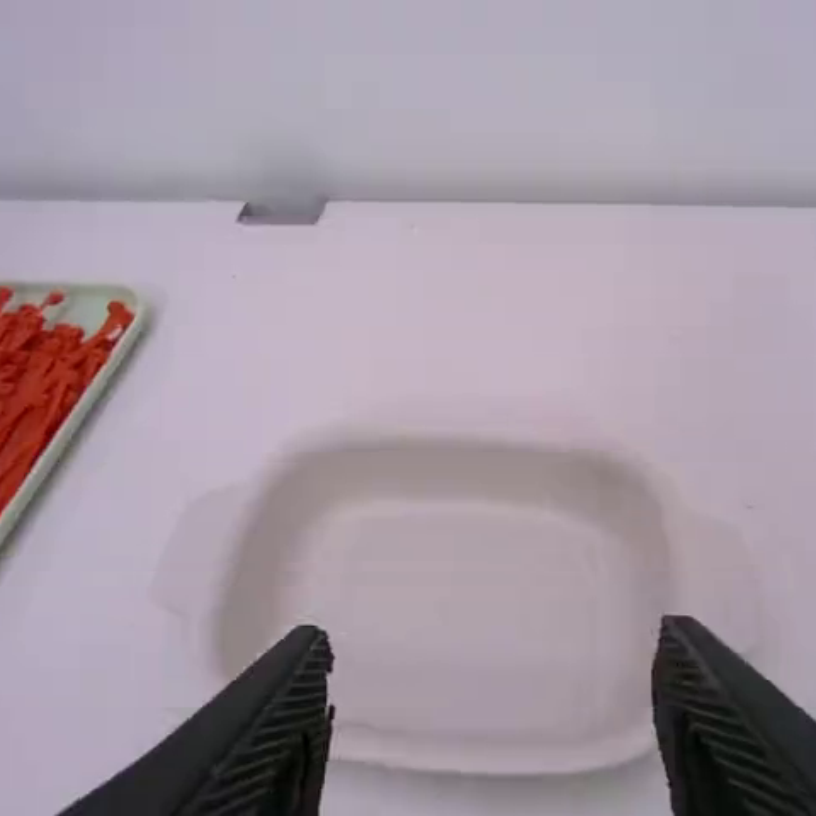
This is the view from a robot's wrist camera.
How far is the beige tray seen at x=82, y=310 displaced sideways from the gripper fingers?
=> Left by 272 mm
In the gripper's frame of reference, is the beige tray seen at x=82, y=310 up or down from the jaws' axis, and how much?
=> Down by 55 mm
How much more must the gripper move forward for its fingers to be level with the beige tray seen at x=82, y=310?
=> 352 mm
